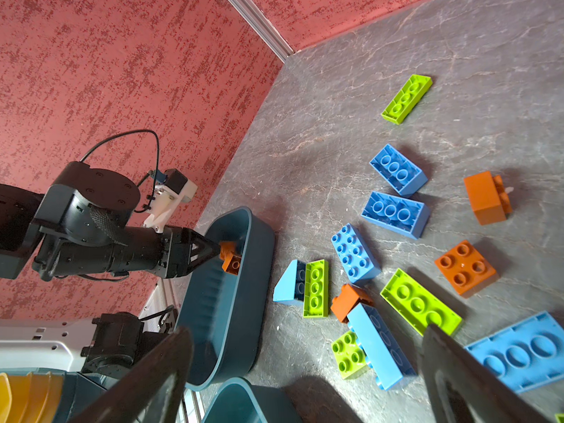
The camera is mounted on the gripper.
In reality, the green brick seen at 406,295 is 3.2cm wide.
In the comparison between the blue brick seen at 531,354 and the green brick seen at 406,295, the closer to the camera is the blue brick.
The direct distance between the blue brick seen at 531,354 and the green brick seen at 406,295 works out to 8.6cm.
